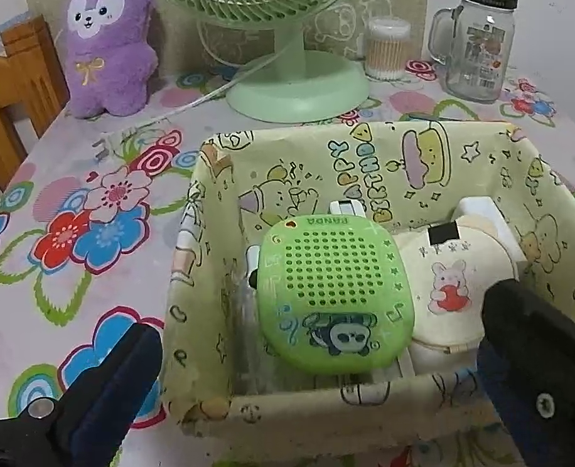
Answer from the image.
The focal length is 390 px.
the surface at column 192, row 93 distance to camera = 18.3 in
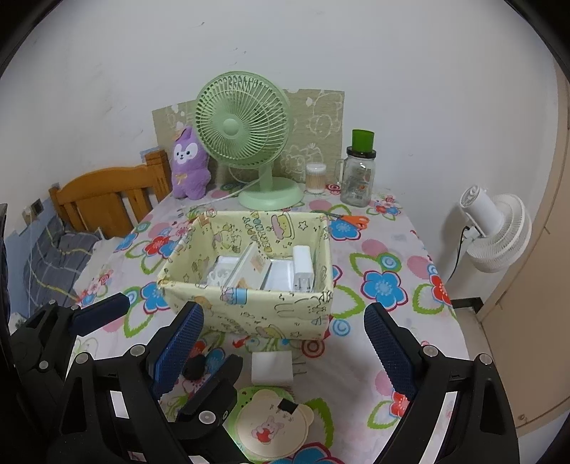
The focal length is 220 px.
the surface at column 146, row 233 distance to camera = 18.5 in
